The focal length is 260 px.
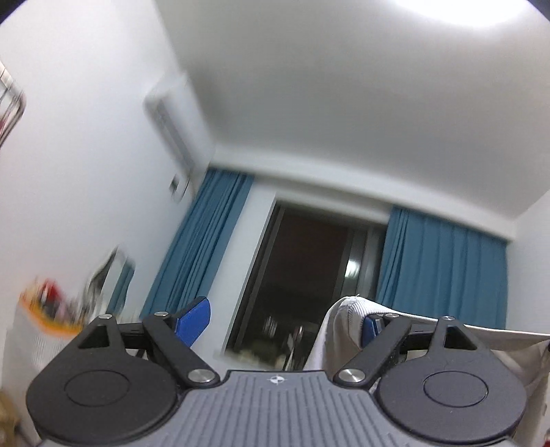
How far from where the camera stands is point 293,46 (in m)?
1.180

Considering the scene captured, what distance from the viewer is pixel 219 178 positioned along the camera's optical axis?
2300mm

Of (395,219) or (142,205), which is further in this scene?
(395,219)

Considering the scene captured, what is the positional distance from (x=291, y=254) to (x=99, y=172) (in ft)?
5.296

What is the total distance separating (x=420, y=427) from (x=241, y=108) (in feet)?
6.782

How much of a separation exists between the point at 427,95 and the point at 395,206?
1.064 metres

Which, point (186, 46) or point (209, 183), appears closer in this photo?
point (186, 46)

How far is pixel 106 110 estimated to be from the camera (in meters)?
1.044

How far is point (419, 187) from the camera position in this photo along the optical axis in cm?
198.4

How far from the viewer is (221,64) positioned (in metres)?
1.406

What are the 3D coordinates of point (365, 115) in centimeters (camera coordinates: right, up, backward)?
(59.9, 85.5, -153.7)

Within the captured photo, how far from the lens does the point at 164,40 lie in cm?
117.4

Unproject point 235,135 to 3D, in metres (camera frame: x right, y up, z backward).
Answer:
(-0.378, 0.920, -2.106)

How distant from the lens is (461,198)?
1.903 meters

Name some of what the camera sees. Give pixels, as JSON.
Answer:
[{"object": "dark window", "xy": [309, 275]}, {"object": "pale garment", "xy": [340, 330]}]

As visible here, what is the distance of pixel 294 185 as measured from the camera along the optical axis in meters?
2.335

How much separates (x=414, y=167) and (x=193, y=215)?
6.322ft

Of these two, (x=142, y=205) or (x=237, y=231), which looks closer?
(x=142, y=205)
